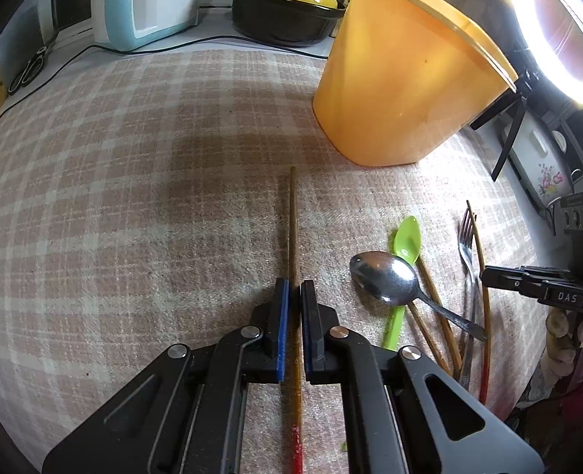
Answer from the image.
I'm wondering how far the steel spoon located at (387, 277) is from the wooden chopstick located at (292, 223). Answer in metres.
Roughly 0.07 m in a straight line.
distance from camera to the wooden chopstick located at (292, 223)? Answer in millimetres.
Close to 145 mm.
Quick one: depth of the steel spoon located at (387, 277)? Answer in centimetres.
Roughly 14 cm.
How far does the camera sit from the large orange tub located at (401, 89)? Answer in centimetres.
Roughly 11 cm.
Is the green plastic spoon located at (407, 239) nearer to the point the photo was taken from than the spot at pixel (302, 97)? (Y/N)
Y
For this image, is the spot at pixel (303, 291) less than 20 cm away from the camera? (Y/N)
Y
